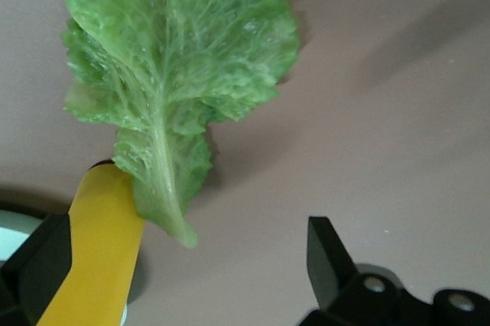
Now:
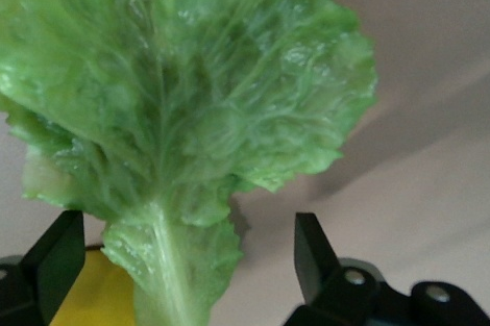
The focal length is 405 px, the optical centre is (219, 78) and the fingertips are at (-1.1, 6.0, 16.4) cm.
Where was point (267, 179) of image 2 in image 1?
[233, 112]
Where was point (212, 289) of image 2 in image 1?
[189, 186]
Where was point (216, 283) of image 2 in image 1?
[192, 183]
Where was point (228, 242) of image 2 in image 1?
[203, 154]
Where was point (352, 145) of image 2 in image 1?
[287, 101]
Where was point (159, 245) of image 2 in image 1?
[157, 143]
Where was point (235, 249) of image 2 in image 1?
[207, 160]
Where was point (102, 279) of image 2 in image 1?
[113, 181]
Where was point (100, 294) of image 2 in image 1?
[112, 188]
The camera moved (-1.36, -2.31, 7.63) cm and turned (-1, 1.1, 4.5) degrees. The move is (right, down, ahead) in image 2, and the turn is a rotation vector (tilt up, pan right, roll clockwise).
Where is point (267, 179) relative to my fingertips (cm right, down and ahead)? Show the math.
In image 1: (233, 112)
Lens distortion: small
Corrected for the turn = (233, 112) rotated by (1, -1.1, -4.5) degrees = (228, 104)
Disparity in y = 104 - 179 = -75 px
Pixels from centre = 104 - 78 = 26 px
Depth = (focal length * move down - pixels from centre * move ahead) / disparity = (405 * (-2.31) - 26 * 7.63) / (-75) = (-935.55 - 198.38) / (-75) = -1133.93 / (-75) = 15.1 cm
Right of the camera = (x - centre x) * depth / focal length = (267 - 219) * 15.1 / 405 = 1.8 cm
Down from the camera = (y - centre y) * depth / focal length = (179 - 78) * 15.1 / 405 = 3.8 cm
From the fingertips = (right, down, depth) - fingertips = (1.8, 3.8, 15.1) - (-1.1, 6.0, 16.4) = (2.9, -2.2, -1.3) cm
Between the fingers? no
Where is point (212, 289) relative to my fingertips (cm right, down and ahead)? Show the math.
In image 1: (189, 186)
Lens distortion: small
Corrected for the turn = (189, 186) rotated by (1, -1.1, -4.5) degrees = (190, 181)
Disparity in y = 181 - 289 = -108 px
Pixels from centre = 181 - 78 = 103 px
Depth = (focal length * move down - pixels from centre * move ahead) / disparity = (405 * (-2.31) - 103 * 7.63) / (-108) = (-935.55 - 785.89) / (-108) = -1721.44 / (-108) = 15.9 cm
Right of the camera = (x - centre x) * depth / focal length = (212 - 219) * 15.9 / 405 = -0.3 cm
Down from the camera = (y - centre y) * depth / focal length = (289 - 78) * 15.9 / 405 = 8.3 cm
From the fingertips = (right, down, depth) - fingertips = (-0.3, 8.3, 15.9) - (-1.1, 6.0, 16.4) = (0.8, 2.3, -0.5) cm
Between the fingers? no
